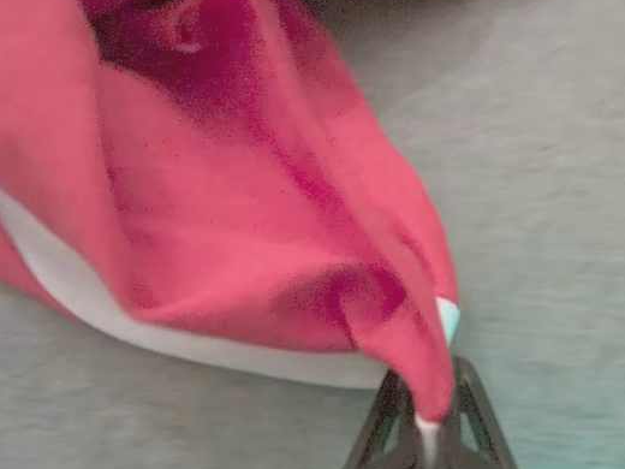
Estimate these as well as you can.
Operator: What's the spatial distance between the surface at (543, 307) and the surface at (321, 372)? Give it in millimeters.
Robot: 46 mm
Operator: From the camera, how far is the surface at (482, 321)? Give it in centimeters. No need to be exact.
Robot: 11 cm
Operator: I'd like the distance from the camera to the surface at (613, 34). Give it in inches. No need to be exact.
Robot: 7 in
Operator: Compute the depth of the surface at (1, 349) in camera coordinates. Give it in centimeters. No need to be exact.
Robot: 13 cm
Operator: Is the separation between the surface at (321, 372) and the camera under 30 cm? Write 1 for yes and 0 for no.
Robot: 1
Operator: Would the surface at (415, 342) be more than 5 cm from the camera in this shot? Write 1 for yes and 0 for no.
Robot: 1
